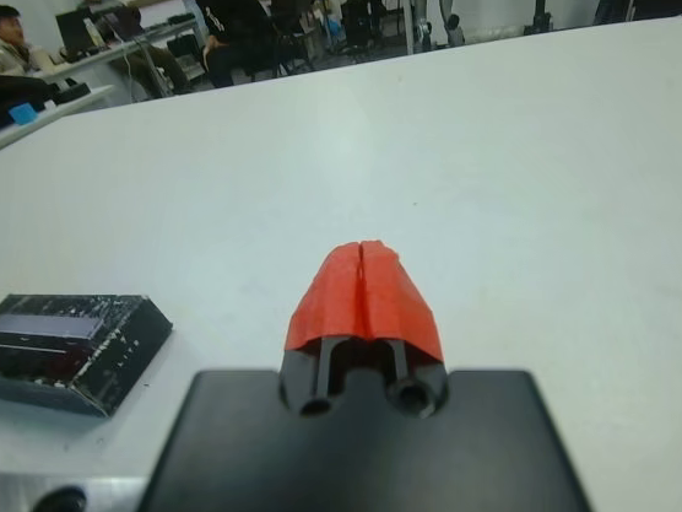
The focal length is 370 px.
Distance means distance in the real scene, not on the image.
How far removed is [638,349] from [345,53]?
358.5 centimetres

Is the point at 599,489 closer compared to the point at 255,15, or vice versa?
the point at 599,489

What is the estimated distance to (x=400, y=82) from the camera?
53.7 centimetres

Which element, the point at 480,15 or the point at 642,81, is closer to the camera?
the point at 642,81

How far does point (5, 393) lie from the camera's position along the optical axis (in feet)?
0.611

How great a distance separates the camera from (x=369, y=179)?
307mm

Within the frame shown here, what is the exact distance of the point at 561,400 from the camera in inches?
4.91

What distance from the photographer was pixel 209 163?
1.412 ft

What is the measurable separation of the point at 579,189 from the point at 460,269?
106mm

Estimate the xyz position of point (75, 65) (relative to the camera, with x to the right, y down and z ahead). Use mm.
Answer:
(-1558, -1113, 2288)

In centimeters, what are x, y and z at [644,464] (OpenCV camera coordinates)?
(9.4, 6.4, 10.2)

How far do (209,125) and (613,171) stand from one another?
20.70 inches

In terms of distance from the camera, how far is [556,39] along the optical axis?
1.778ft

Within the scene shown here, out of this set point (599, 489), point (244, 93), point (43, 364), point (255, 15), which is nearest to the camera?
point (599, 489)

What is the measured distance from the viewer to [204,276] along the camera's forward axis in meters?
0.245

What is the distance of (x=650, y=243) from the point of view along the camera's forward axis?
0.579ft

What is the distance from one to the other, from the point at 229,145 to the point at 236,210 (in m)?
0.192

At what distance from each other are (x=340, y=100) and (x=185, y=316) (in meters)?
0.412

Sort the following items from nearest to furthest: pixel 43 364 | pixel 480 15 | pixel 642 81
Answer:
pixel 43 364 → pixel 642 81 → pixel 480 15

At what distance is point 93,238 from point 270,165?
0.173m

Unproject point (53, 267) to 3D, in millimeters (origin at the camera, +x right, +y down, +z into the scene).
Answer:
(-235, 10, 310)

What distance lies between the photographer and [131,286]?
0.838 ft

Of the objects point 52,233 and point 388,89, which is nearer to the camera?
point 52,233
